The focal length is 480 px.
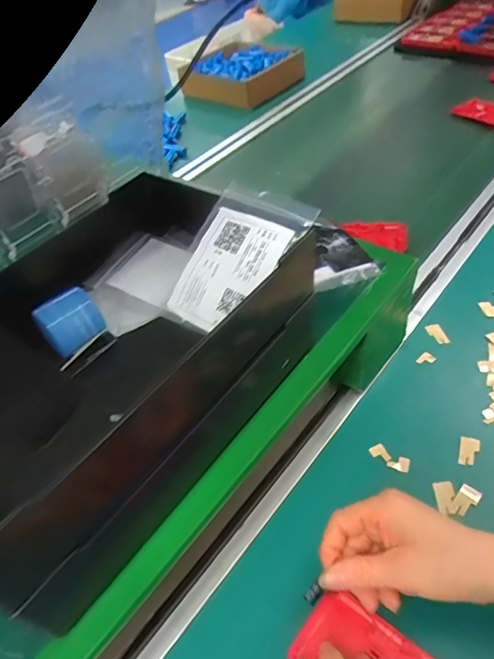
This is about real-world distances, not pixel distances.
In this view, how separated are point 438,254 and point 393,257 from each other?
18.2 cm

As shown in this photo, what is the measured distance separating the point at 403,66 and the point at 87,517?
107.2 centimetres

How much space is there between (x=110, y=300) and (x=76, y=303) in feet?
0.132

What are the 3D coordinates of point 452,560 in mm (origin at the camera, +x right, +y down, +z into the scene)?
(125, 140, 292)

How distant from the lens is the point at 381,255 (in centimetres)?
44.1

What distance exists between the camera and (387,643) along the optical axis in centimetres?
32.4

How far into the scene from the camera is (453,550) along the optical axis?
0.968 feet

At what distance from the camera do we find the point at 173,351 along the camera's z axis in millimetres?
316

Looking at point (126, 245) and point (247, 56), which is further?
point (247, 56)

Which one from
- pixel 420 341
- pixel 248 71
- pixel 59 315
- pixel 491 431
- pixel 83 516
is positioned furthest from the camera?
pixel 248 71

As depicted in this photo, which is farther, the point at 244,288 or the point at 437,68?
the point at 437,68

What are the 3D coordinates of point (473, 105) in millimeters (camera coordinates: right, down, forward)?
(394, -389, 837)

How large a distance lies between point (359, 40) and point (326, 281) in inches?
42.20

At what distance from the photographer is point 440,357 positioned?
49.1 cm

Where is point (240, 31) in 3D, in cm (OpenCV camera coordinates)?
(-2.9, -142.5, 230.4)

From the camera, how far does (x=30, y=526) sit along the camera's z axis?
0.345 metres

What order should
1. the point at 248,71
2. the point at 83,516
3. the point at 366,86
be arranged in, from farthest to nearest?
the point at 366,86
the point at 248,71
the point at 83,516

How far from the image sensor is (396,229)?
2.051 feet

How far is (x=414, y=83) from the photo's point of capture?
98.7 centimetres

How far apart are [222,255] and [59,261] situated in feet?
0.487

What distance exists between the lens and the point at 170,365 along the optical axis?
0.314 meters

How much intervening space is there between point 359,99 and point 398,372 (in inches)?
33.61
